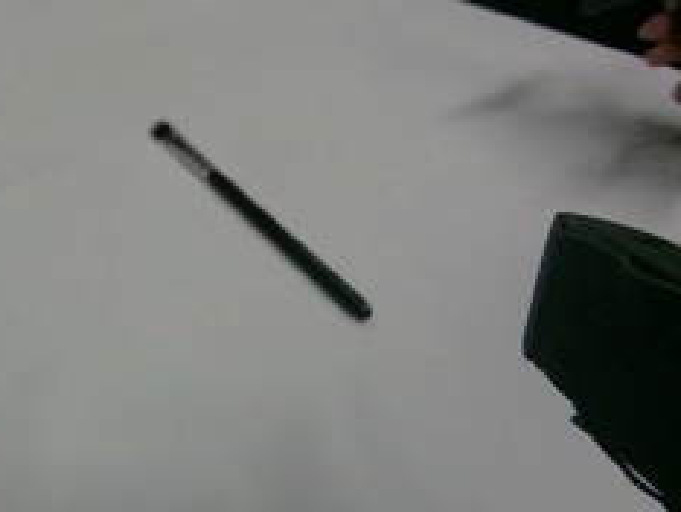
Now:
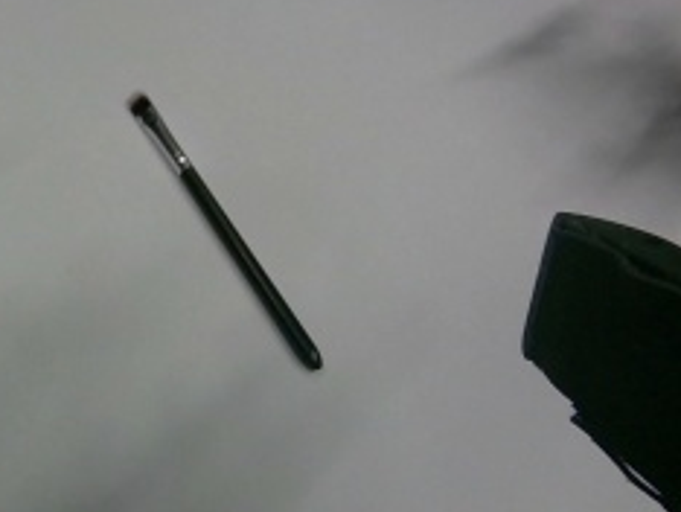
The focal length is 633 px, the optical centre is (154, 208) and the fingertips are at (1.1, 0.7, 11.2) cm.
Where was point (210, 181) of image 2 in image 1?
[235, 183]
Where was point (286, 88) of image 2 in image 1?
[291, 122]
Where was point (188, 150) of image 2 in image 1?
[211, 160]
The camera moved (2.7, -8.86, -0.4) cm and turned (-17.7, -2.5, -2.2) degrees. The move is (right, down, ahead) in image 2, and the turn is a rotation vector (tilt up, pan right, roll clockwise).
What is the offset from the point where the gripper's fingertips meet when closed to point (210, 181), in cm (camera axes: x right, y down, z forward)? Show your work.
Same point in image 1: (235, 183)
Lens distortion: small
With the camera's turn undone = (235, 183) rotated by (17.7, 2.5, 2.2) degrees = (274, -19)
Parallax in y = -19 - 181 = -200 px
Pixels from centre = -19 - 208 = -227 px
Depth = (focal length * move down - pixels from centre * move ahead) / parallax = (633 * (-8.86) - (-227) * (-0.4)) / (-200) = (-5608.38 - 90.8) / (-200) = -5699.18 / (-200) = 28.5 cm
Right of the camera = (x - centre x) * depth / focal length = (210 - 154) * 28.5 / 633 = 2.5 cm
Down from the camera = (y - centre y) * depth / focal length = (181 - 208) * 28.5 / 633 = -1.2 cm
From the fingertips = (right, down, depth) - fingertips = (2.5, -1.2, 28.5) - (1.1, 0.7, 11.2) = (1.4, -1.9, 17.3) cm
Between the fingers? no
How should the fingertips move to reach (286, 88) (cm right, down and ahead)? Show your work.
Same point in image 1: (291, 122)
Lens distortion: small
With the camera's turn undone = (291, 122) rotated by (17.7, 2.5, 2.2) degrees = (343, -89)
Parallax in y = -89 - 88 = -177 px
Pixels from centre = -89 - 208 = -297 px
Depth = (focal length * move down - pixels from centre * move ahead) / parallax = (633 * (-8.86) - (-297) * (-0.4)) / (-177) = (-5608.38 - 118.8) / (-177) = -5727.18 / (-177) = 32.4 cm
Right of the camera = (x - centre x) * depth / focal length = (286 - 154) * 32.4 / 633 = 6.8 cm
Down from the camera = (y - centre y) * depth / focal length = (88 - 208) * 32.4 / 633 = -6.1 cm
From the fingertips = (right, down, depth) - fingertips = (6.8, -6.1, 32.4) - (1.1, 0.7, 11.2) = (5.7, -6.8, 21.2) cm
Between the fingers? no
